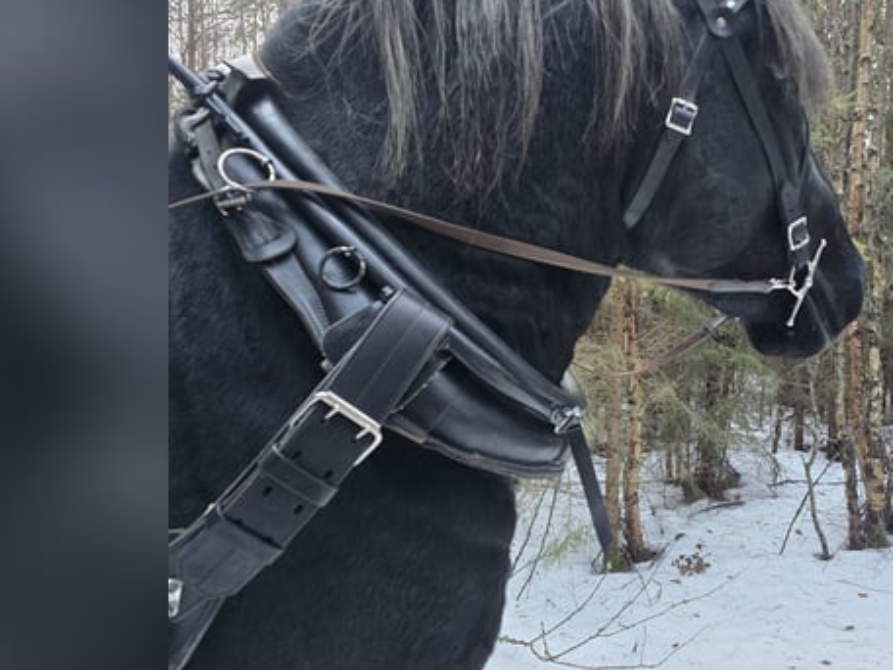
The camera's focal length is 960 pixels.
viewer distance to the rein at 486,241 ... 1.31 m
